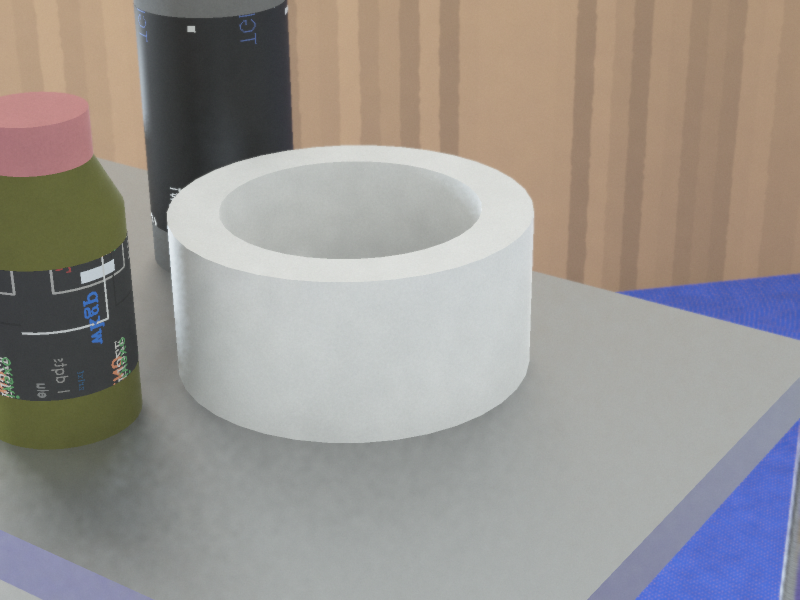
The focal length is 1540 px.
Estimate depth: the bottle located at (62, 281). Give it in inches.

around 15.6 inches

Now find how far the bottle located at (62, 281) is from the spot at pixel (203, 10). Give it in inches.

around 4.7 inches

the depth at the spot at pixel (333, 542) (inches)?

around 14.7 inches

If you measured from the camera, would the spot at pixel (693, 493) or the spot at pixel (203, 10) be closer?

the spot at pixel (693, 493)

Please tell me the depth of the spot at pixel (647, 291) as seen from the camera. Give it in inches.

around 162.5 inches

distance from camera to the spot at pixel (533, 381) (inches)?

around 17.6 inches

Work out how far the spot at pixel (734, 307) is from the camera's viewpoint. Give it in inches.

around 158.8 inches

